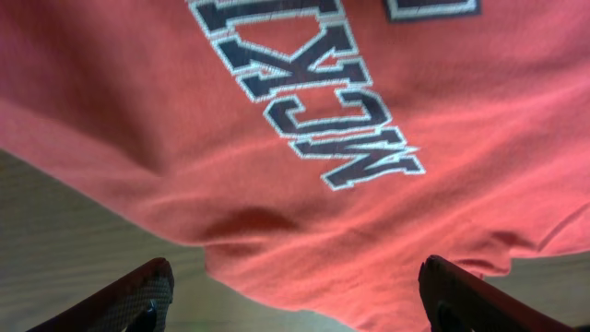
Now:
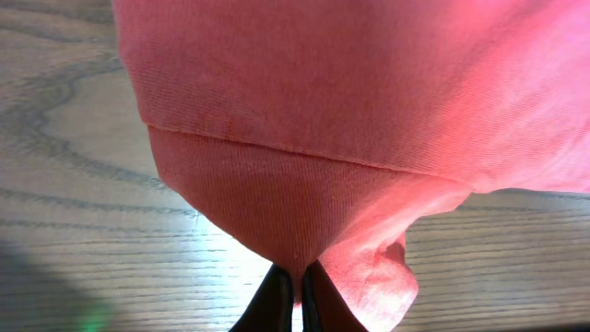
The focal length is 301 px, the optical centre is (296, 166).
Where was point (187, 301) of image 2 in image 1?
out of view
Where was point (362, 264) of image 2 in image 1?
out of view
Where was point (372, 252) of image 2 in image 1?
out of view
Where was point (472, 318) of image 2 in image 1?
out of view
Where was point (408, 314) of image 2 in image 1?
out of view
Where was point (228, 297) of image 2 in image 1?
out of view
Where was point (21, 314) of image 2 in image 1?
out of view
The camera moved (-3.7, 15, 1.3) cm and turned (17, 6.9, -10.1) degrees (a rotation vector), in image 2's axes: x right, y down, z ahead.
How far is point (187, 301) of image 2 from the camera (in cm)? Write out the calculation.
In image 1: out of view, so can't triangulate
Depth by eye ~ 18.1 cm
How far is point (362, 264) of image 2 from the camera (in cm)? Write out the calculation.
In image 1: out of view, so can't triangulate
Depth by eye ~ 14.8 cm
